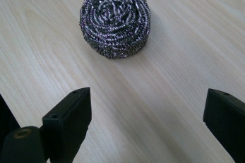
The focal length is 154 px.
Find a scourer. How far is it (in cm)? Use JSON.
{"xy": [115, 27], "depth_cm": 11.3}
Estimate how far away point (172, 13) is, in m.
0.15
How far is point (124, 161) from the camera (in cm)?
13.4
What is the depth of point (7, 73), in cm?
15.5
